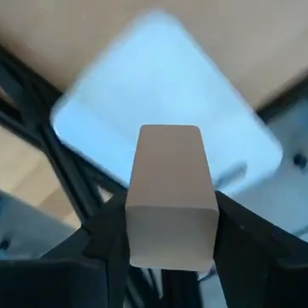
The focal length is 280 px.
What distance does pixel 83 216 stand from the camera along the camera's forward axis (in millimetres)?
257

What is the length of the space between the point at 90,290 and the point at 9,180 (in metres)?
0.399

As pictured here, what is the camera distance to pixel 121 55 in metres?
0.289

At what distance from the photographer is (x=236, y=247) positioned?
7.2 cm

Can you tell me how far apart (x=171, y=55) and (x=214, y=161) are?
136mm

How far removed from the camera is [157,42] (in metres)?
0.285

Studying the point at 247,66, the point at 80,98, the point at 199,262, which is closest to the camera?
the point at 199,262

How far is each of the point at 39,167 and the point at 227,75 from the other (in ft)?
0.909

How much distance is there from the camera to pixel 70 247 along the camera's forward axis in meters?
0.062

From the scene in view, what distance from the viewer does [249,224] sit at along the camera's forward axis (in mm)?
77

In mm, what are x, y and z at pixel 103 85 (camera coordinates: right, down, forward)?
(-53, -72, 290)

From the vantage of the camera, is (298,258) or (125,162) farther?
(125,162)

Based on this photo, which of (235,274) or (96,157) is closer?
(235,274)

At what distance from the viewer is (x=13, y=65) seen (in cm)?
27.6

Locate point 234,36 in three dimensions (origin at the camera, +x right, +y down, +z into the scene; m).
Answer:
(0.085, -0.124, 0.297)

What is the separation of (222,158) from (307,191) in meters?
1.480

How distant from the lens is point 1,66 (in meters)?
0.270
